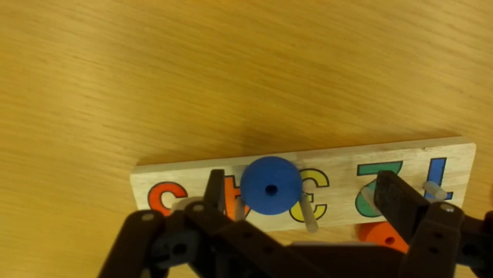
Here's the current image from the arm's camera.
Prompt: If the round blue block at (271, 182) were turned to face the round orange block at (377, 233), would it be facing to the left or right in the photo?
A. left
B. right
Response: B. right

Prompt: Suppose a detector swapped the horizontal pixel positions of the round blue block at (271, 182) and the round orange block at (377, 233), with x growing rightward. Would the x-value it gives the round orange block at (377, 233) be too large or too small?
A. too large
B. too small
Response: B. too small

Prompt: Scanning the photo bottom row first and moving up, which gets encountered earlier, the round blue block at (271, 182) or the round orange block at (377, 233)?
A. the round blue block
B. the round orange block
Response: B. the round orange block

